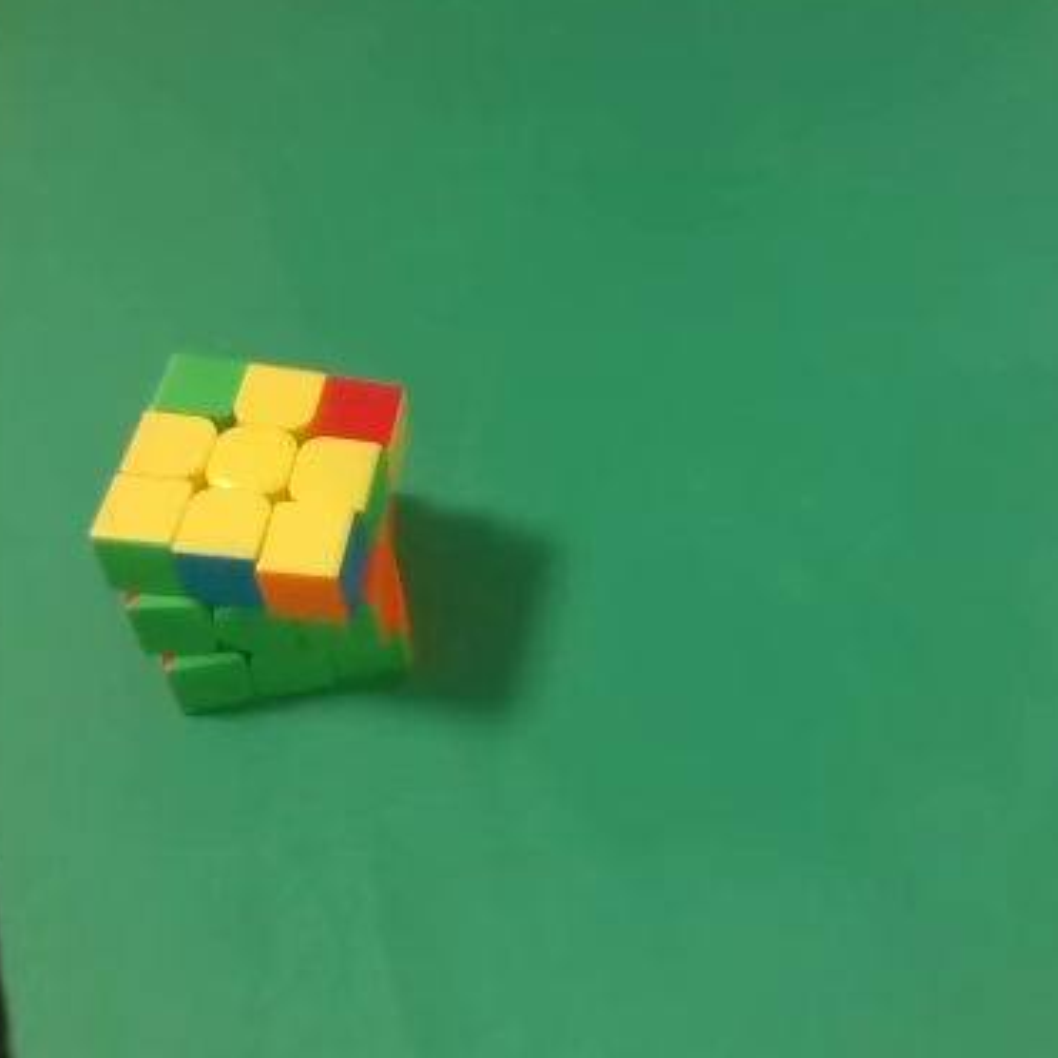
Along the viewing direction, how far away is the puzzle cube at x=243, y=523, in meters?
0.375 meters

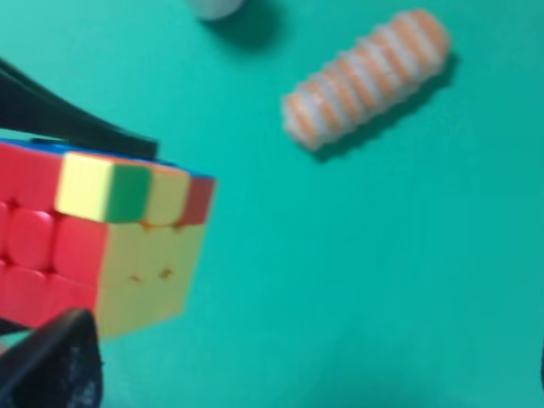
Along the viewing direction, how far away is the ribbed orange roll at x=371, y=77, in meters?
0.461 meters

